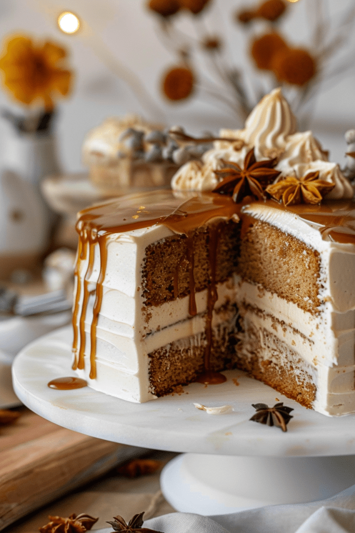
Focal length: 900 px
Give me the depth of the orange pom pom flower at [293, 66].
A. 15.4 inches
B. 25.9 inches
B
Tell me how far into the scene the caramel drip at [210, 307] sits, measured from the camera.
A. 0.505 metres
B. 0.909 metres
A
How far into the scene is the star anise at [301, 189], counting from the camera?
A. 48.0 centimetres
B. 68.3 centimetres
A
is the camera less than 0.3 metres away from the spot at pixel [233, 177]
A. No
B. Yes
A
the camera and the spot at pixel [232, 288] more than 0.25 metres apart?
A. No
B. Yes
B
